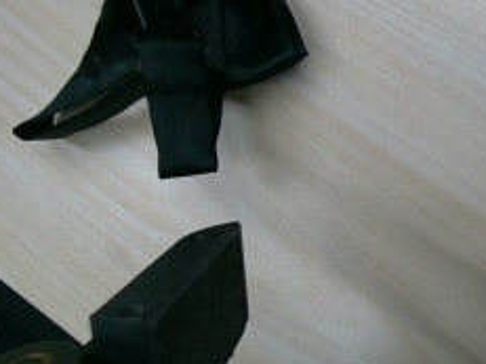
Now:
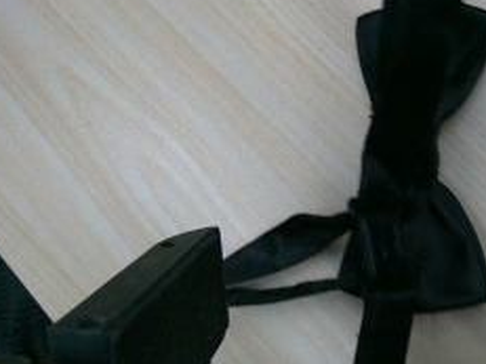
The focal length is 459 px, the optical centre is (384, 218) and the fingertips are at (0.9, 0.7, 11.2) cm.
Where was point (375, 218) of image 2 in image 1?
out of view
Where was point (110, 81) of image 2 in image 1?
out of view
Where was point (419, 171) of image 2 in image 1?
out of view
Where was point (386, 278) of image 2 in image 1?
[158, 26]
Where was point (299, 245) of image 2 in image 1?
[116, 59]
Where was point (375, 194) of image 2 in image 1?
out of view
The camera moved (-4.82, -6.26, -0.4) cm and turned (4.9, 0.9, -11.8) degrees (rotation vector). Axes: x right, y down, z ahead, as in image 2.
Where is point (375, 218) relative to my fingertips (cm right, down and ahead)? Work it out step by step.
In image 1: out of view, so can't triangulate
Estimated depth ~ 12.4 cm
Right of the camera = (x - centre x) * depth / focal length = (375 - 384) * 12.4 / 459 = -0.2 cm
Down from the camera = (y - centre y) * depth / focal length = (218 - 218) * 12.4 / 459 = 0.0 cm
From the fingertips = (right, down, depth) - fingertips = (-0.2, 0.0, 12.4) - (0.9, 0.7, 11.2) = (-1.1, -0.7, 1.2) cm
Between the fingers? maybe
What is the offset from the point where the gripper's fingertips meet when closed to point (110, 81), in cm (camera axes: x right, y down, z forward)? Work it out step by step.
In image 1: out of view, so can't triangulate
Estimated depth ~ 17.3 cm
Right of the camera = (x - centre x) * depth / focal length = (110 - 384) * 17.3 / 459 = -10.3 cm
Down from the camera = (y - centre y) * depth / focal length = (81 - 218) * 17.3 / 459 = -5.2 cm
From the fingertips = (right, down, depth) - fingertips = (-10.3, -5.2, 17.3) - (0.9, 0.7, 11.2) = (-11.2, -5.9, 6.1) cm
Between the fingers? no
